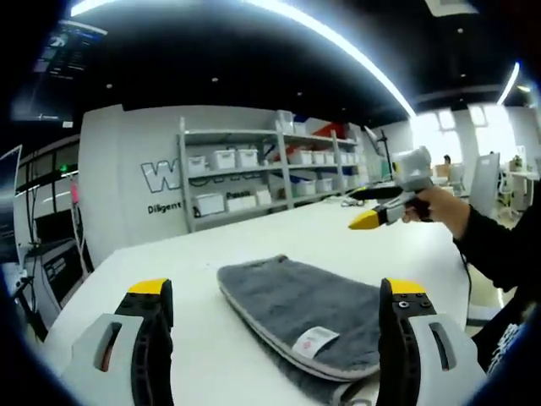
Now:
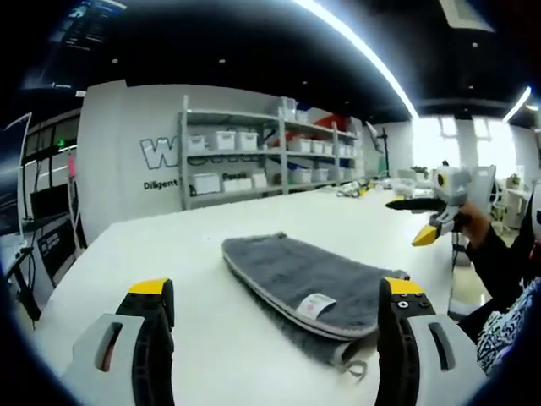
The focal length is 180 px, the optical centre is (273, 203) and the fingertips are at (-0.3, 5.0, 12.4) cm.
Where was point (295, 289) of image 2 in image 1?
[292, 323]
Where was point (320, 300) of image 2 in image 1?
[319, 336]
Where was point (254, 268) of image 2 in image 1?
[249, 299]
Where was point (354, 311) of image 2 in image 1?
[357, 348]
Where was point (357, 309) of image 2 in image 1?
[360, 344]
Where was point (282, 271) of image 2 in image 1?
[280, 301]
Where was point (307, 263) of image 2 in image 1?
[306, 290]
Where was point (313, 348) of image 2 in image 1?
[310, 388]
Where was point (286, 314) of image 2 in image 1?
[281, 352]
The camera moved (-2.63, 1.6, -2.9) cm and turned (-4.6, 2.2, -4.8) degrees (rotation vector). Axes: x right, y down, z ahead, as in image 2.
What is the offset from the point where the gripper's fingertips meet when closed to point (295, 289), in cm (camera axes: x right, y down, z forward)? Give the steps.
Same point in image 1: (292, 323)
Lens distortion: large, but it mostly cancels out here
Corrected for the turn = (292, 323) rotated by (4.6, -2.2, 4.8) degrees = (275, 304)
Disparity in x = 275 − 295 = -20 px
Pixels from centre = 275 − 273 = 2 px
Depth = (focal length × move right − pixels from centre × move ahead) ÷ disparity = (180 × (-2.63) − 2 × (-2.9)) ÷ (-20) = (-473.4 − (-5.8)) ÷ (-20) = -467.6 ÷ (-20) = 23.4 cm
Right of the camera ≈ 3.2 cm
Down from the camera ≈ 12.4 cm
From the fingertips = (right, down, depth) − fingertips = (3.2, 12.4, 23.4) − (-0.3, 5.0, 12.4) = (3.5, 7.4, 11.0) cm
Would closing now pinch that exact spot? no
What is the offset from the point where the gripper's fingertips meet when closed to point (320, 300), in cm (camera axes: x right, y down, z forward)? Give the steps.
Same point in image 1: (319, 336)
Lens distortion: large, but it mostly cancels out here
Corrected for the turn = (319, 336) rotated by (4.6, -2.2, 4.8) degrees = (299, 317)
Disparity in x = 299 − 320 = -21 px
Pixels from centre = 299 − 273 = 26 px
Depth = (focal length × move right − pixels from centre × move ahead) ÷ disparity = (180 × (-2.63) − 26 × (-2.9)) ÷ (-21) = (-473.4 − (-75.4)) ÷ (-21) = -398 ÷ (-21) = 19.0 cm
Right of the camera ≈ 5.8 cm
Down from the camera ≈ 11.9 cm
From the fingertips = (right, down, depth) − fingertips = (5.8, 11.9, 19.0) − (-0.3, 5.0, 12.4) = (6.1, 6.9, 6.6) cm
Would closing now pinch that exact spot? no
